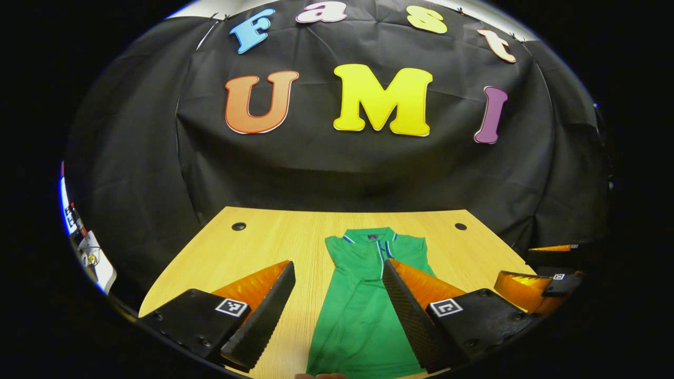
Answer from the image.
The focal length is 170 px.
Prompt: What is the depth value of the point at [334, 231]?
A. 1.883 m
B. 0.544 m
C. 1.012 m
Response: B

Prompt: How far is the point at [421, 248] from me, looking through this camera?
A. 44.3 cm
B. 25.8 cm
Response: A

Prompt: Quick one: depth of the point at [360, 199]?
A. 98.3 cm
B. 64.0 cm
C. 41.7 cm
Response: B

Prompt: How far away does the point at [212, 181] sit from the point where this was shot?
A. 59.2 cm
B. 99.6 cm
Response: A

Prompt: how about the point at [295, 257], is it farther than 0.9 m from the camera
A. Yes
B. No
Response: B

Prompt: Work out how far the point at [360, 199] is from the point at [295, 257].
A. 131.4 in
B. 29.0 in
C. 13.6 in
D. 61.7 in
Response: C

